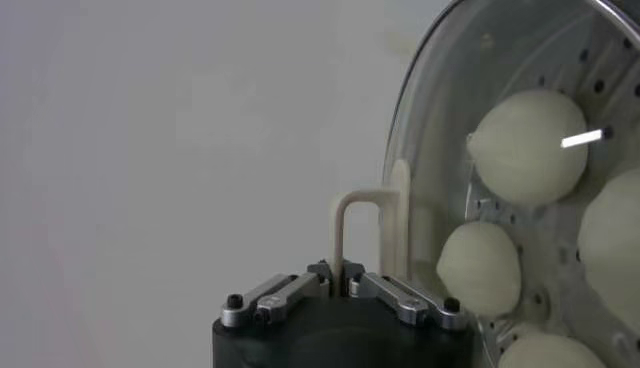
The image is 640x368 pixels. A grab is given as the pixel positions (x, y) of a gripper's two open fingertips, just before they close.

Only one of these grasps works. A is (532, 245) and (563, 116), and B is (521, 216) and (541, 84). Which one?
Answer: B

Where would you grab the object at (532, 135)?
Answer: [[524, 214], [530, 89]]

